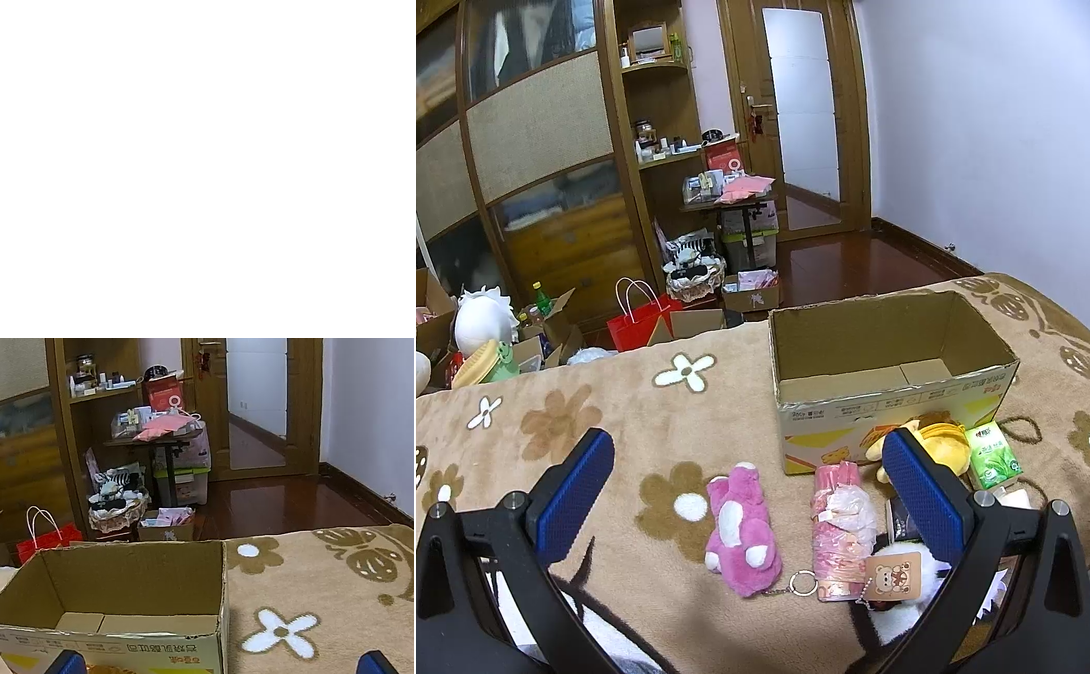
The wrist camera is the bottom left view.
- please estimate depth for the box located at x=154, y=653
- 0.2 m
- Depth estimate for pixel x=147, y=360, please.
- 1.7 m
- Check which of pixel x=264, y=447 and pixel x=152, y=371 is farther from the camera.
- Pixel x=264, y=447
